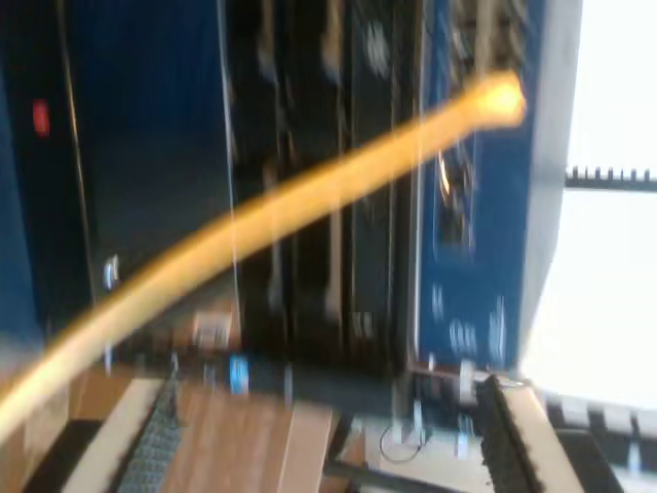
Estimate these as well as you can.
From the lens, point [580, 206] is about 0.996 m away.
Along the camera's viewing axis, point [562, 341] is 1.064 m out.
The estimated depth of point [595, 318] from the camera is 1.033 m.
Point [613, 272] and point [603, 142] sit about 0.208 m from each other.
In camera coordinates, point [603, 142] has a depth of 0.958 m.
